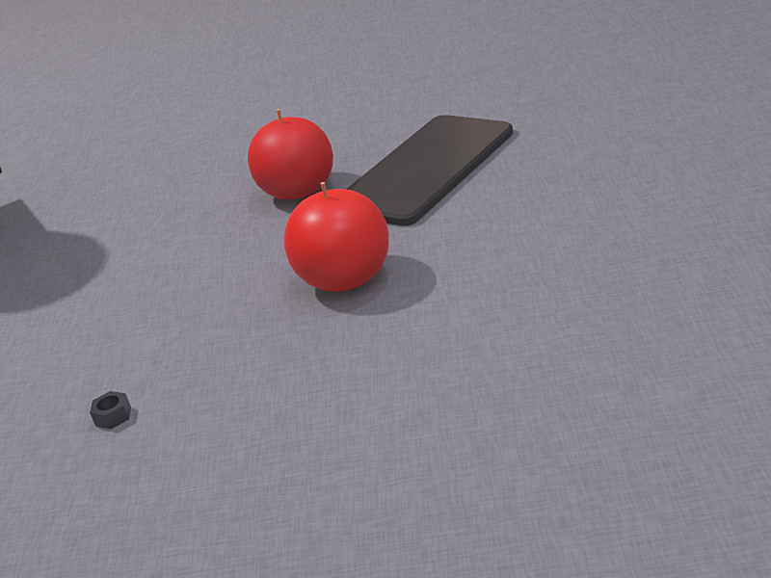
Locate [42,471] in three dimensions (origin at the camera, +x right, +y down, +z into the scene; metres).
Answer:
(-0.183, 0.098, 0.578)

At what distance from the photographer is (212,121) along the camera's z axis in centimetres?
94.2

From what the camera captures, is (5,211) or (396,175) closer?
(396,175)

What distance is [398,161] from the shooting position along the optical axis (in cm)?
79.1

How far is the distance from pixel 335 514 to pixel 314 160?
318mm

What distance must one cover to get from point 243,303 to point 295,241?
0.210 ft

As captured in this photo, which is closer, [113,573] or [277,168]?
[113,573]

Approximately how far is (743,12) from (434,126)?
1.011ft

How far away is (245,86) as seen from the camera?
100.0 centimetres

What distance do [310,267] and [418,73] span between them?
1.176 feet

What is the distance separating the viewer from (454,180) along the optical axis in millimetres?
754

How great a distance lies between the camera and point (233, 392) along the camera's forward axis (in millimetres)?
605

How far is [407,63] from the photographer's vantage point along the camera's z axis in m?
0.97

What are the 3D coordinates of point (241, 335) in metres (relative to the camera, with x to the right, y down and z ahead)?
(-0.087, 0.028, 0.652)

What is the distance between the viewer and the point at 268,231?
75.5cm

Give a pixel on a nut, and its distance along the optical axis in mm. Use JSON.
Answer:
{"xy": [110, 409], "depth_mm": 595}

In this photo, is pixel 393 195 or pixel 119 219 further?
pixel 119 219

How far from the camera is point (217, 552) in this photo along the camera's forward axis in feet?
1.65
